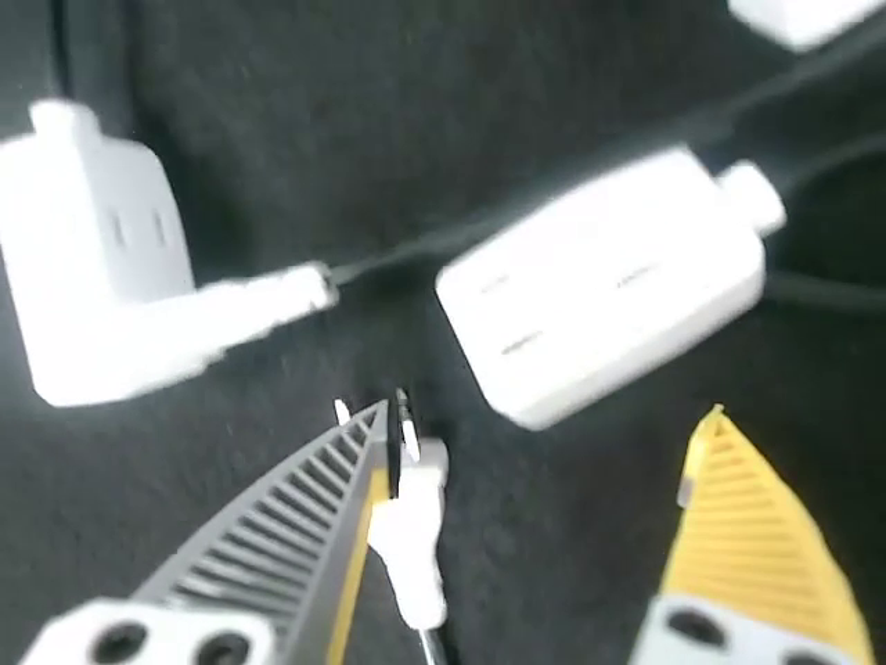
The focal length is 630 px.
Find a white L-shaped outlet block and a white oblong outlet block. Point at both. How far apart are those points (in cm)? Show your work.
White L-shaped outlet block: pixel (97, 263), depth ≈ 11.3 cm
White oblong outlet block: pixel (609, 298), depth ≈ 10.3 cm
Gap in the image plane ≈ 8.9 cm
Depth gap = 11.3 - 10.3 = 1.0 cm
Straight-line distance = √(gap in the image plane² + depth gap²) = √(8.9² + 1.0²) = 9.0 cm
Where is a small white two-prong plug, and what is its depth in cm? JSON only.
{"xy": [413, 534], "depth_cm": 13.2}
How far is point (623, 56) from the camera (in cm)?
11.8
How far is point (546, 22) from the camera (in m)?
0.12
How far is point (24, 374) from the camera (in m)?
0.15
